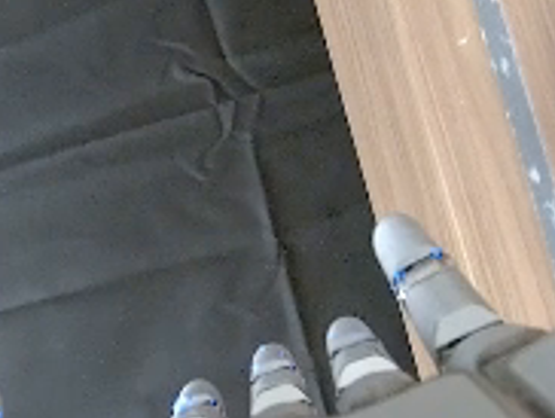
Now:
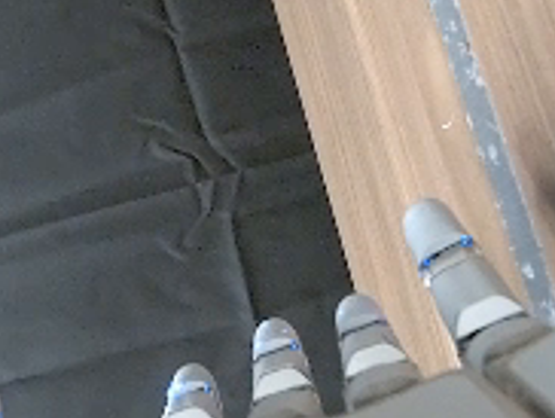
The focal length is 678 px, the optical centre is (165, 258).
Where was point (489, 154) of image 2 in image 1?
[501, 66]
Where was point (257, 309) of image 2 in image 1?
[278, 228]
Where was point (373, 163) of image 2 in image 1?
[391, 80]
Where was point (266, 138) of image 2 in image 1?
[286, 58]
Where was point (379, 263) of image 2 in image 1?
[395, 178]
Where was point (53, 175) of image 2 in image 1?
[77, 101]
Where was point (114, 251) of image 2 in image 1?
[138, 174]
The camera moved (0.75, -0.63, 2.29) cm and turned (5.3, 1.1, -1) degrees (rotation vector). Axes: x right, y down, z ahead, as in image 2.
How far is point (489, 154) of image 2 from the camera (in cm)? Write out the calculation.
Match in image 1: (501, 66)
Lens distortion: small, but non-square pixels can throw off triangulation
Depth by eye ≈ 22.6 cm
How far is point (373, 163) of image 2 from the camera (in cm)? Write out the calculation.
Match in image 1: (391, 80)
Lens distortion: small, but non-square pixels can throw off triangulation
Depth by eye ≈ 35.7 cm
